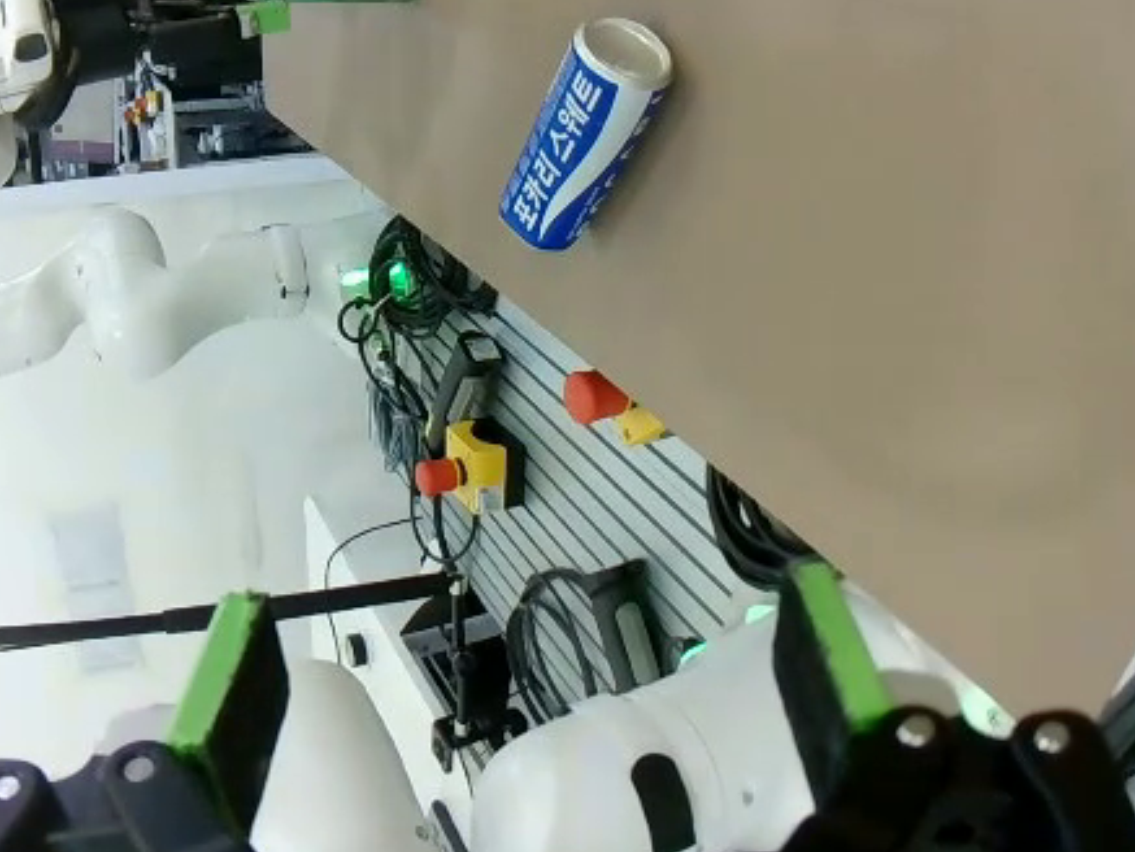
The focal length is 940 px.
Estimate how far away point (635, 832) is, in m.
0.402
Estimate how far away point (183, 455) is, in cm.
232.9
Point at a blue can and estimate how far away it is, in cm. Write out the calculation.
Pixel: (585, 133)
Opposite edges: (540, 112), (629, 156)
Span in pixels = √((629 - 540)² + (156 - 112)²) = 99 px
Real span ≈ 5.2 cm
Depth = focal length × real span / span in pixels = 940 × 5.2 / 99 = 49.4 cm
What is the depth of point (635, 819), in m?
0.405
